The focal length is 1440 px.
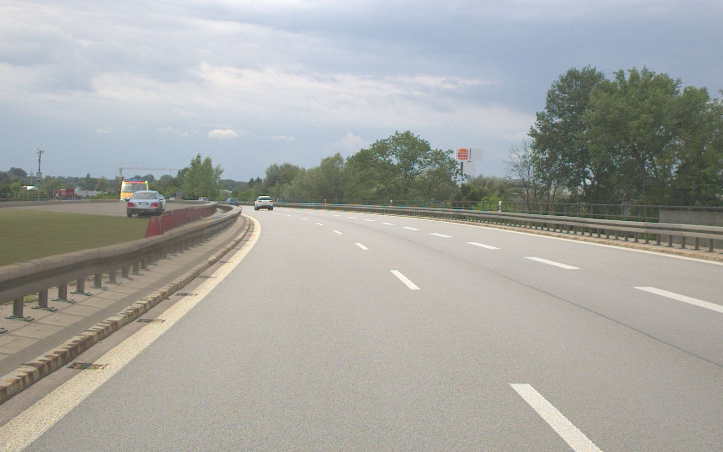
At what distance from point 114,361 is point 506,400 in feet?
13.8

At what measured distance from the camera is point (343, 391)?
11.0 m

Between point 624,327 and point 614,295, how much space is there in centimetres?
509

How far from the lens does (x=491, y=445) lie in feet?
28.5

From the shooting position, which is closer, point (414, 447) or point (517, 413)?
point (414, 447)

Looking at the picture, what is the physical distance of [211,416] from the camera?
9.85 m

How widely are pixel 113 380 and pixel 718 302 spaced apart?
35.3 feet

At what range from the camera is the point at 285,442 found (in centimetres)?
871

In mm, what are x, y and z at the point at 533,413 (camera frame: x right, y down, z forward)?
(1177, 1276, 9885)

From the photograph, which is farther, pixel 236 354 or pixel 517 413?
pixel 236 354

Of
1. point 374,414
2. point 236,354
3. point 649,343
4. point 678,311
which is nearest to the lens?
point 374,414

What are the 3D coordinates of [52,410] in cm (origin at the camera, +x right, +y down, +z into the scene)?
(-215, 128, 1003)

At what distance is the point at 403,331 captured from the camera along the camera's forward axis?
15.8m

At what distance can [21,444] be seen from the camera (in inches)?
342

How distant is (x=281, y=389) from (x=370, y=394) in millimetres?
735

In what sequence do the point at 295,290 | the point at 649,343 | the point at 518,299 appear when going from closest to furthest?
the point at 649,343 → the point at 518,299 → the point at 295,290

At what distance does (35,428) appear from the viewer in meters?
9.32

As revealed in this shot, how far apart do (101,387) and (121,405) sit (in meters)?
1.07

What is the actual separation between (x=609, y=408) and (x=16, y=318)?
22.4ft

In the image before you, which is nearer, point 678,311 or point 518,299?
point 678,311

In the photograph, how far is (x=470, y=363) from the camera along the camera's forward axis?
12889mm

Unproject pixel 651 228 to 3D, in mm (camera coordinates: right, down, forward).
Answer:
(9010, 90, 44891)

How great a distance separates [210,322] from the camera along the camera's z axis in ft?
56.1
